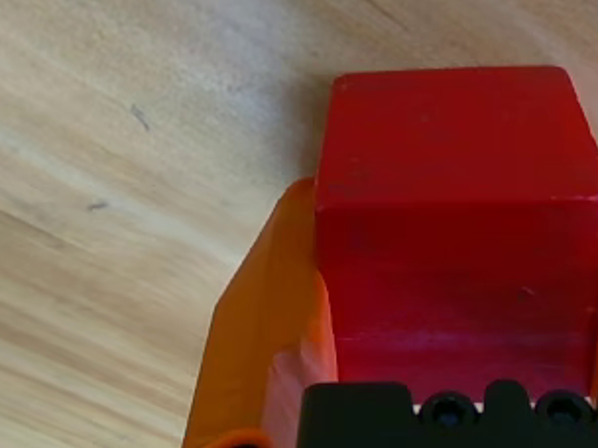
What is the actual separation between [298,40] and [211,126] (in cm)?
2.4

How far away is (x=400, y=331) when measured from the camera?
11.7 centimetres

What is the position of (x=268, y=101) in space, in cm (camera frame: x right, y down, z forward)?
(-0.5, -2.2, 13.9)

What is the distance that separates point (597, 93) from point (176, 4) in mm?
74

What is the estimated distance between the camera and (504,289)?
0.110m

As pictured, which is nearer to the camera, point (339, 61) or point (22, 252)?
point (339, 61)

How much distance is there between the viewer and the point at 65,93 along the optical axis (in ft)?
0.471

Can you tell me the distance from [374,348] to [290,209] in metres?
0.027

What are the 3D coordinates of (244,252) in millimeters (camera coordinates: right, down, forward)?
(-11, 6, 162)

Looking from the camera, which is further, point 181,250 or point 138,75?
point 181,250

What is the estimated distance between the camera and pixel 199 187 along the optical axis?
0.503ft

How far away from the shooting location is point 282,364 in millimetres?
99

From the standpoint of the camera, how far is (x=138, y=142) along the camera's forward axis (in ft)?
0.487

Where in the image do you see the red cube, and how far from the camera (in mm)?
(457, 197), 102 mm

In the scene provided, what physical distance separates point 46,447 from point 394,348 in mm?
124

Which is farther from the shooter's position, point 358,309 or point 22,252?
point 22,252

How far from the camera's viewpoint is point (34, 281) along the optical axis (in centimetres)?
17.4

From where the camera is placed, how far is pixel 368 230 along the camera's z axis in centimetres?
10.6
